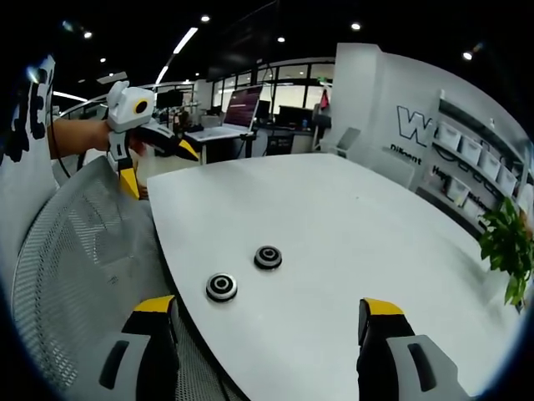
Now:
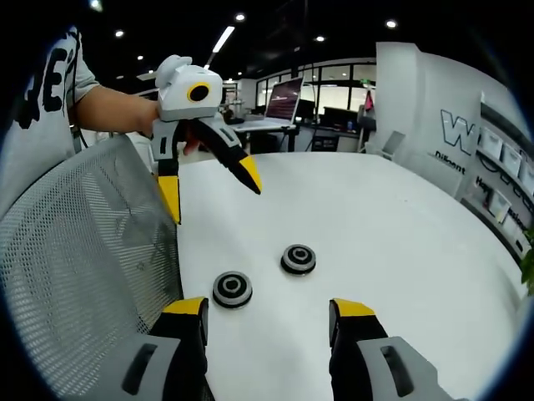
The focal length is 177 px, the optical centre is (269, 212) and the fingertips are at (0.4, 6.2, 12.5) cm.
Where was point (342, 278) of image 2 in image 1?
[310, 271]
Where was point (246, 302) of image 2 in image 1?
[233, 296]
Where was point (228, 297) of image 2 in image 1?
[219, 293]
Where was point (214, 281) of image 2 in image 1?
[207, 281]
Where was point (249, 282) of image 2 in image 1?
[234, 280]
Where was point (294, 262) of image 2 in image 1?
[265, 260]
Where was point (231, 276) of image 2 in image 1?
[220, 277]
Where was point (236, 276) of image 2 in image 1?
[224, 277]
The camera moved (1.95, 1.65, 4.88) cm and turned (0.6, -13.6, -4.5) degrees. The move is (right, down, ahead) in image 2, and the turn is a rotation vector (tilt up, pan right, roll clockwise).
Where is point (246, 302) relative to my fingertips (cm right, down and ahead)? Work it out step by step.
In image 1: (233, 296)
Lens distortion: too large to triangulate
Depth ≈ 16.9 cm
Right of the camera ≈ -2.4 cm
Down from the camera ≈ 9.5 cm
Offset = (right, down, depth) − fingertips = (-2.4, 9.5, 16.9) − (0.4, 6.2, 12.5) = (-2.8, 3.3, 4.4) cm
Would closing now pinch that exact spot? no
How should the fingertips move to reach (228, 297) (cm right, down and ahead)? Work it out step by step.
In image 1: (219, 293)
Lens distortion: too large to triangulate
Depth ≈ 16.2 cm
Right of the camera ≈ -4.2 cm
Down from the camera ≈ 8.7 cm
Offset = (right, down, depth) − fingertips = (-4.2, 8.7, 16.2) − (0.4, 6.2, 12.5) = (-4.6, 2.5, 3.7) cm
Would closing now pinch that exact spot? no
